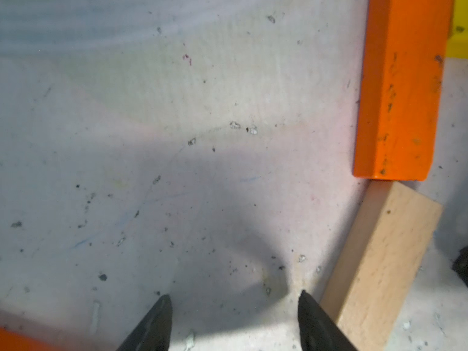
Estimate how much forward motion is left before the fingertips draw level with the orange block seen at (409,14). Use centimetres. 4.2 centimetres in the pointing direction.
Lining up with the orange block seen at (409,14) — what's the left/right and up/down move for the gripper, in centimetres? Shift 7.1 centimetres right and 10.7 centimetres up.
